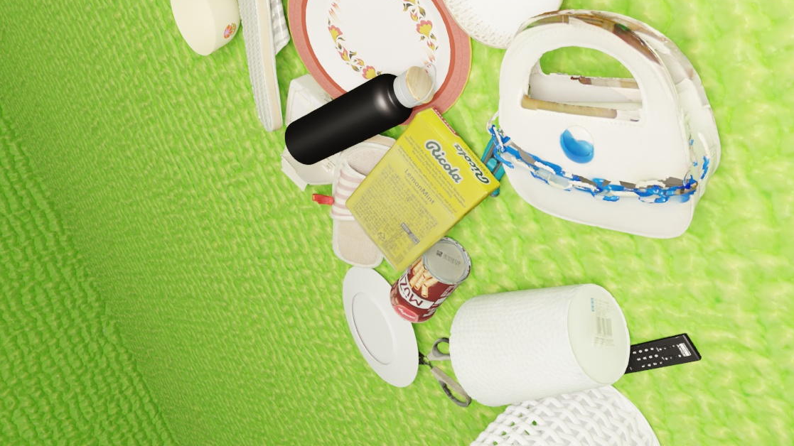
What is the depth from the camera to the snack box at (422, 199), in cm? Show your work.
Edges: (365, 232), (465, 143)
True size across the view ≈ 16.1 cm
Apparent size = √((465 - 365)² + (232 - 143)²) = 134 px
Focal length ≈ 650 px
Distance from the camera = focal length · true size / apparent size = 650 · 16.1 / 134 = 78.1 cm
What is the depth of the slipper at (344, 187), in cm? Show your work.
Edges: (378, 134), (366, 268)
True size across the view ≈ 18.5 cm
Apparent size = √((378 - 366)² + (268 - 134)²) = 135 px
Distance from the camera = focal length · true size / apparent size = 650 · 18.5 / 135 = 89.1 cm
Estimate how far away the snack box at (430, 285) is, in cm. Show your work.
Edges: (461, 245), (398, 315)
True size across the view ≈ 12.6 cm
Apparent size = √((461 - 398)² + (315 - 245)²) = 94 px
Distance from the camera = focal length · true size / apparent size = 650 · 12.6 / 94 = 87.1 cm
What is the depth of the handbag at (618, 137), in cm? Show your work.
Edges: (488, 126), (717, 127)
True size across the view ≈ 19.4 cm
Apparent size = √((717 - 488)² + (127 - 126)²) = 229 px
Distance from the camera = focal length · true size / apparent size = 650 · 19.4 / 229 = 55.1 cm
